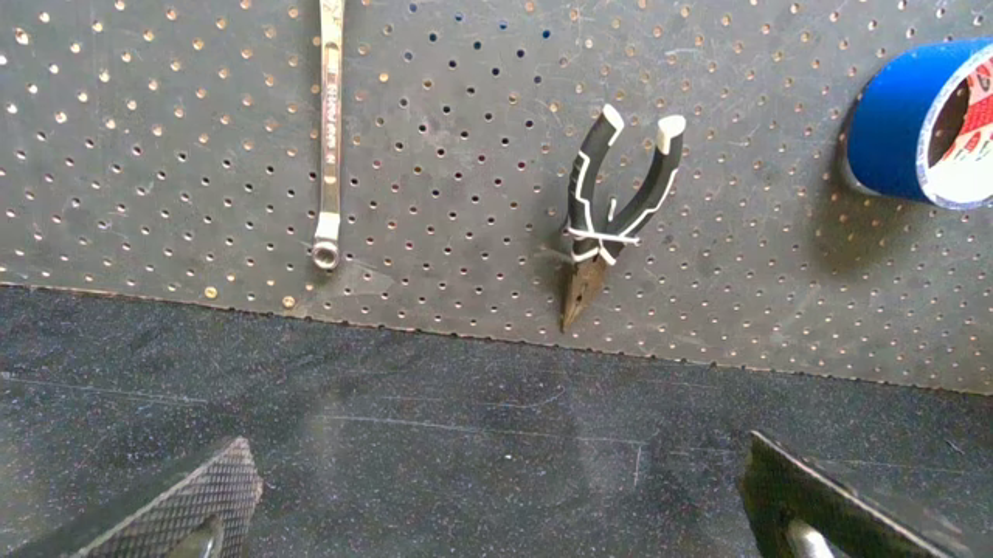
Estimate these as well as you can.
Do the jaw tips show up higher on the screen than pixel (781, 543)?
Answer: Yes.
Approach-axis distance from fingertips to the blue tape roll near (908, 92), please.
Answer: The blue tape roll near (908, 92): 0.257 m.
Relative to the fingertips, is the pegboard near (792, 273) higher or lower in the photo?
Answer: In the photo, the pegboard near (792, 273) appears higher than the fingertips.
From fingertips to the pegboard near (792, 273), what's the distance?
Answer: Approximately 0.355 m.
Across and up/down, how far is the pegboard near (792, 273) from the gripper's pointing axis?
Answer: The in-plane displacement from the gripper axis to the pegboard near (792, 273) amounts to 0.208 m right and 0.086 m down.
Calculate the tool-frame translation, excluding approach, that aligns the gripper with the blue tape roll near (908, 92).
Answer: Move the gripper 0.232 m right and 0.042 m up.
